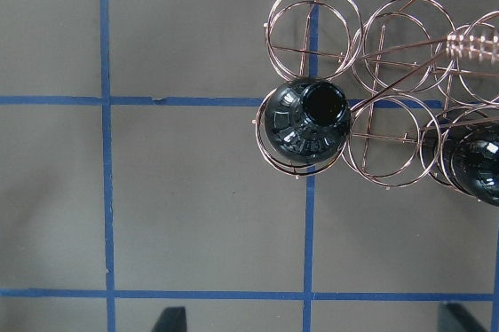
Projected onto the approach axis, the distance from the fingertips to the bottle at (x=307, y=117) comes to 3.3 inches.
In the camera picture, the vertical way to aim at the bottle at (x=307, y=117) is up.
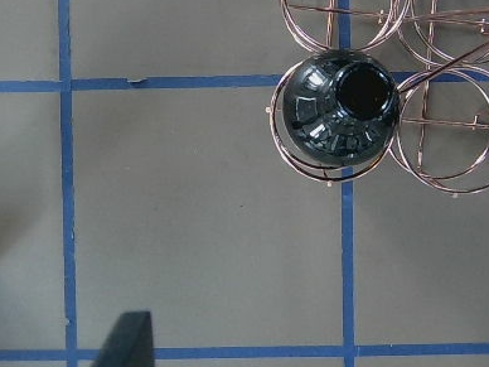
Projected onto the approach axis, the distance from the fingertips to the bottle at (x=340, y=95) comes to 3.8 inches.
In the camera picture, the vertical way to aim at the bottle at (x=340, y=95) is up.
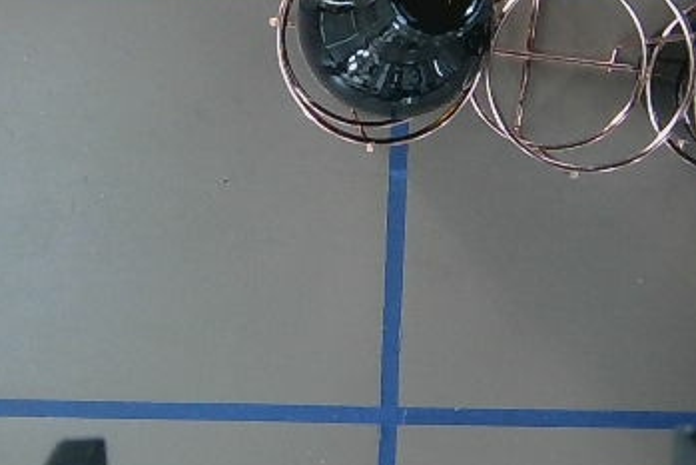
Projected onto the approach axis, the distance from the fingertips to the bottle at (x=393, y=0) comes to 3.2 inches.
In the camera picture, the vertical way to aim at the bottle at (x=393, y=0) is up.
